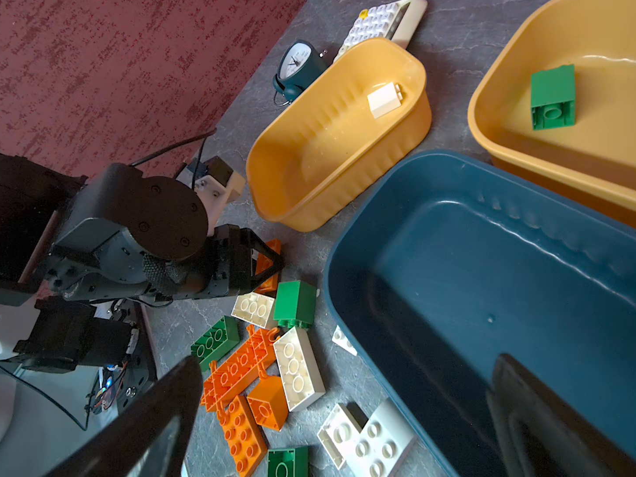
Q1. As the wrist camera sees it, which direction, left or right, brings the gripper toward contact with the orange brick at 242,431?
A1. Left.

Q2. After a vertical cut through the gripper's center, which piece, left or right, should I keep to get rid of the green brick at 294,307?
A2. Right.

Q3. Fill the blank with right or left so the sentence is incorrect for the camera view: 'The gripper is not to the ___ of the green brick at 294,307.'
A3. Right.

